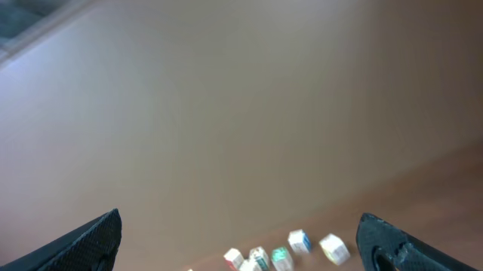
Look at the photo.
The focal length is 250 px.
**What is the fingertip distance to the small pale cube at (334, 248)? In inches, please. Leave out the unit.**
15.8

